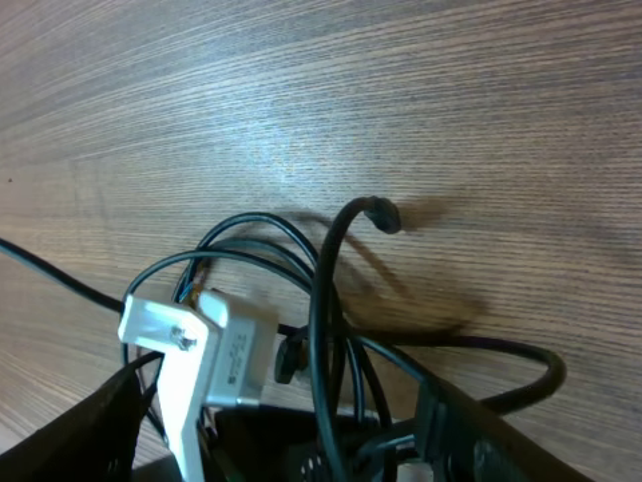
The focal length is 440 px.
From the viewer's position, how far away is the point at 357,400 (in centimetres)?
22.9

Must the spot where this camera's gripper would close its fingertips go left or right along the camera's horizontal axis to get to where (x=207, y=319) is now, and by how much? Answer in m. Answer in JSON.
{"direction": "left", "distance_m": 0.036}

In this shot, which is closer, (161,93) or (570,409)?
(570,409)

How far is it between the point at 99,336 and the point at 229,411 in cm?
24.4

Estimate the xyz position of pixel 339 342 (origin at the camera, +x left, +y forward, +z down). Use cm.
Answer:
(-0.9, 22.5, 5.2)

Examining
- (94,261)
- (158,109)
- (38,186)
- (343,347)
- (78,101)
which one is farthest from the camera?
(38,186)

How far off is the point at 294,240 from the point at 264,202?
3.3 cm

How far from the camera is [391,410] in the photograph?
0.814 ft

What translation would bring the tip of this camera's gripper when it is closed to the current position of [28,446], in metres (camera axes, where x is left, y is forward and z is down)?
(0.034, -0.036, -0.005)

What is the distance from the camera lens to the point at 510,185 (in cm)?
20.1

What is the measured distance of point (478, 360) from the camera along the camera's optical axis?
22.0cm

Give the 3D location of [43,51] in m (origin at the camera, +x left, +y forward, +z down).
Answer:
(0.246, 0.362, -0.168)

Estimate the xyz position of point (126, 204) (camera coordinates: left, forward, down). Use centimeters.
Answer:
(15.7, 33.6, -3.0)

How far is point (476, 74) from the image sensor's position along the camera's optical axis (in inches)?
7.90

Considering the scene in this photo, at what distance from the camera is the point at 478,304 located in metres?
0.22

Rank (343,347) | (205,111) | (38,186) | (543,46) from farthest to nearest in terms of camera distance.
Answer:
(38,186) → (205,111) → (343,347) → (543,46)

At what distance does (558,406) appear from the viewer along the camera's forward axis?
0.21 metres

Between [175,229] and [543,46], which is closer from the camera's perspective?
[543,46]

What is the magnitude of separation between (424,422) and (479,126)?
0.489 ft

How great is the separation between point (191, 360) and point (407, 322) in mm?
120

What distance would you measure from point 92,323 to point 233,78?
10.47 inches

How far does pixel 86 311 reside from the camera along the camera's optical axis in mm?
390

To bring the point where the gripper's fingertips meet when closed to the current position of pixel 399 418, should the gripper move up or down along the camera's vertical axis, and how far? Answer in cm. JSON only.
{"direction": "down", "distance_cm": 6.4}

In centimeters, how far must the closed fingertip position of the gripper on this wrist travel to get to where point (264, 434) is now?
11.0

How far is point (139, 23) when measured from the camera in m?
0.30

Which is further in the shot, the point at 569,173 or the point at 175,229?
the point at 175,229

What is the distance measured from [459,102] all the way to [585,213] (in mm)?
72
